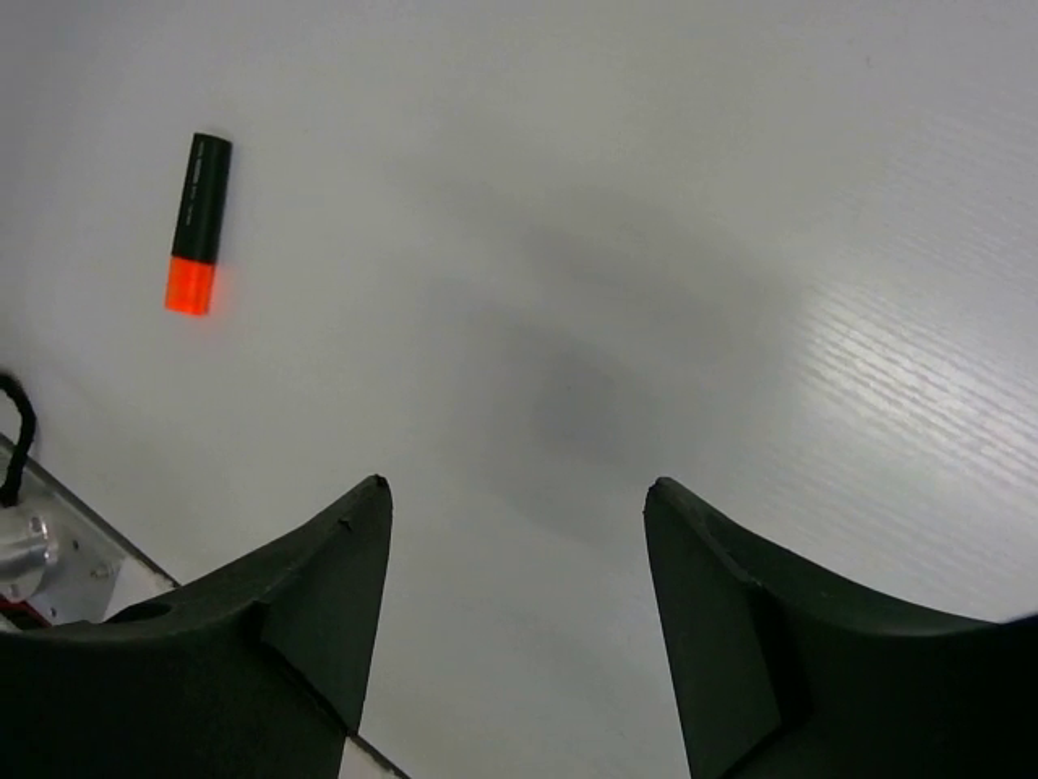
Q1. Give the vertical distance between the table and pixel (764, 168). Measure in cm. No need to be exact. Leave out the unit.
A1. 0

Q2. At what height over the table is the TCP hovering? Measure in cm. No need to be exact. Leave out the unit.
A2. 16

